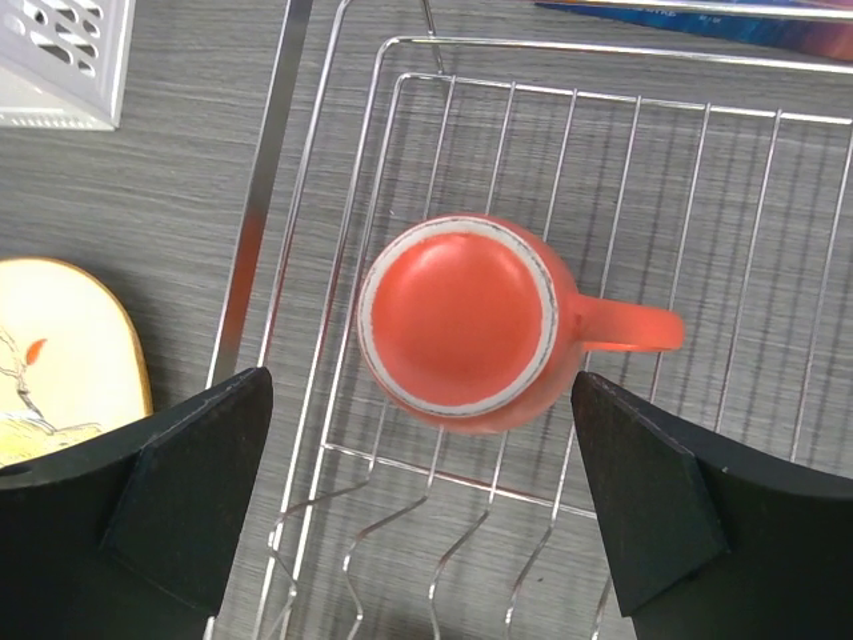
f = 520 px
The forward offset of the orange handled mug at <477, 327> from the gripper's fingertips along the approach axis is 0.9 cm.
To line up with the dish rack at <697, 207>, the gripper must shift right.
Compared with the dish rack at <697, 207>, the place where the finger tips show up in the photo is lower.
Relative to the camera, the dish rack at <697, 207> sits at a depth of 25.6 cm.
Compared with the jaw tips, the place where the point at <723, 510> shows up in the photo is lower.
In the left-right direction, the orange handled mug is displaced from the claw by 1.6 cm to the right.
